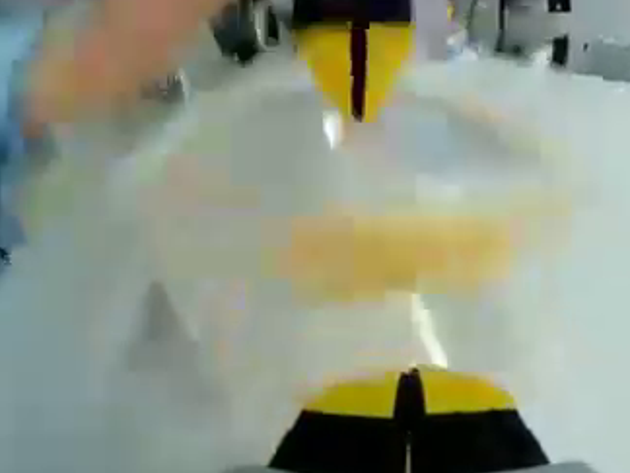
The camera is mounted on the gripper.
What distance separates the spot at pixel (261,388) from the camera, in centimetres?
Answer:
around 18.5 centimetres
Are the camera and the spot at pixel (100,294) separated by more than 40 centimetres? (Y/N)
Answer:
N
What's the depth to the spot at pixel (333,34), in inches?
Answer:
around 6.2 inches
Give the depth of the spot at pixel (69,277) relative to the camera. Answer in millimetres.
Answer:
around 284 millimetres
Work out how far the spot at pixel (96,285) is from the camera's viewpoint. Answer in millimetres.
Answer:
around 275 millimetres
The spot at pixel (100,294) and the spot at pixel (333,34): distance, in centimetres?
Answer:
around 23.2 centimetres
